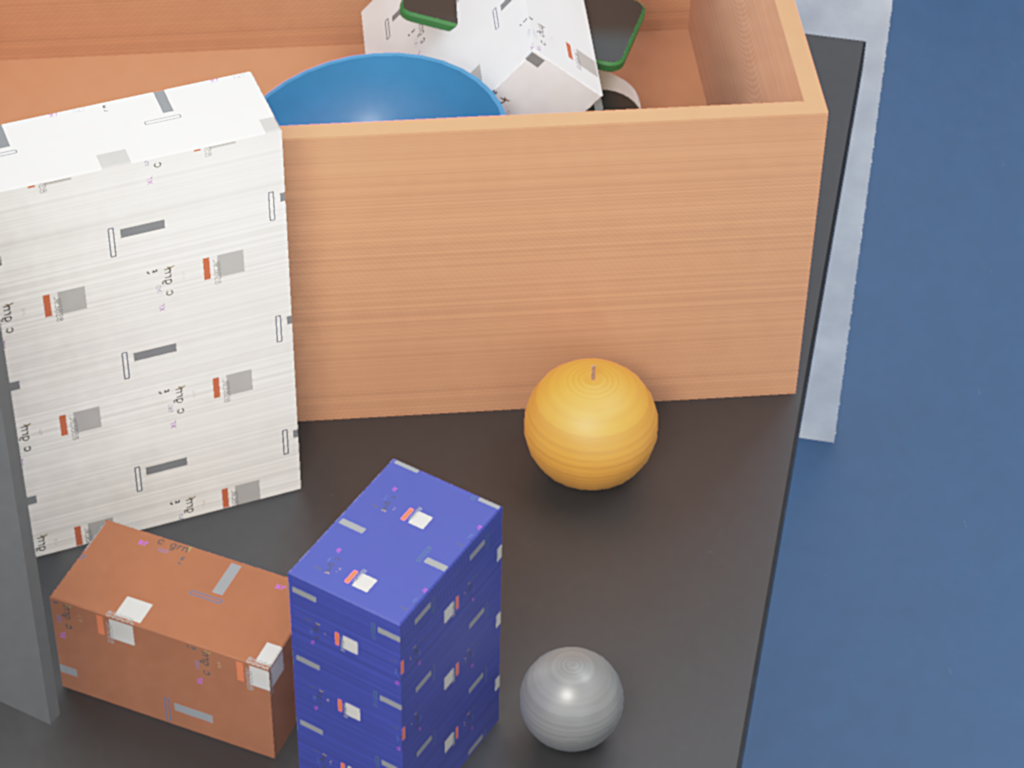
The z-distance from the camera to the box seen at <179, 637> is 1.45 m.
Pixel <148, 221> has a depth from the camera of 1.46 m.
Looking through the camera, the ball seen at <571, 699> is about 1.46 m away.
